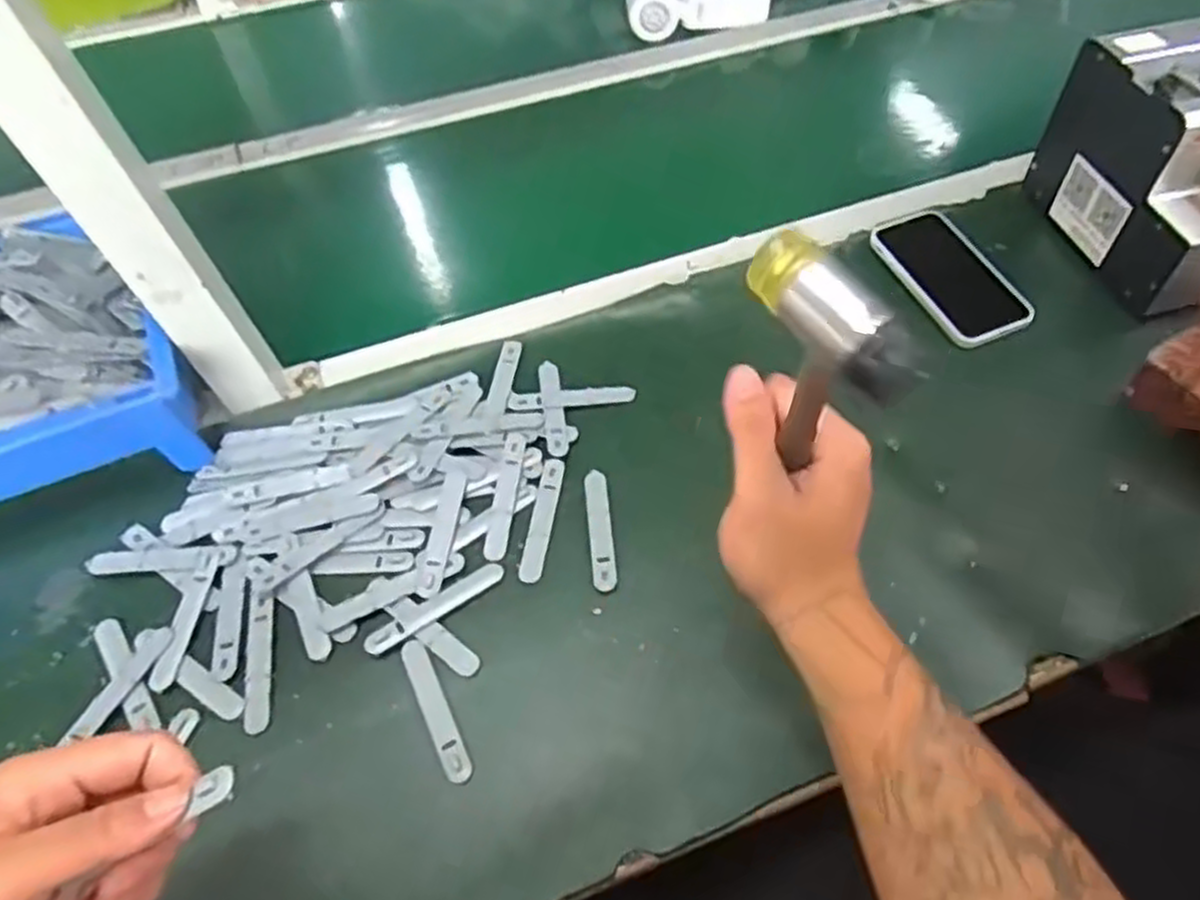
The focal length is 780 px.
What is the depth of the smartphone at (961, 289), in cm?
66.3
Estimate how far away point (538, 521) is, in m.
0.540
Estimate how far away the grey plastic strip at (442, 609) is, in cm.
50.4
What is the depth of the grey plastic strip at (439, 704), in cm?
46.8
